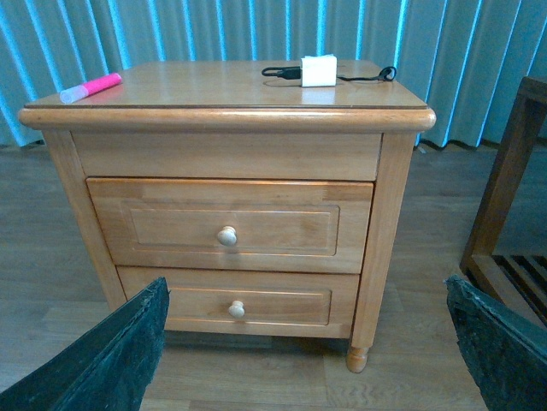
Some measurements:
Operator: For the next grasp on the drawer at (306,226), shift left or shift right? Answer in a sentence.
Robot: Relative to the end effector, the drawer at (306,226) falls on the right.
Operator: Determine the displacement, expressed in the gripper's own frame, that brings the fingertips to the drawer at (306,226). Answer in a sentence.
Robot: Move the gripper 3.4 cm to the right, 17.6 cm down and 30.4 cm forward.
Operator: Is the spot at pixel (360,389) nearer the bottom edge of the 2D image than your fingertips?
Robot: Yes.
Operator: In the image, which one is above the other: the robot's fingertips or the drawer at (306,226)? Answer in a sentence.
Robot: The drawer at (306,226) appears above the robot's fingertips in the image.
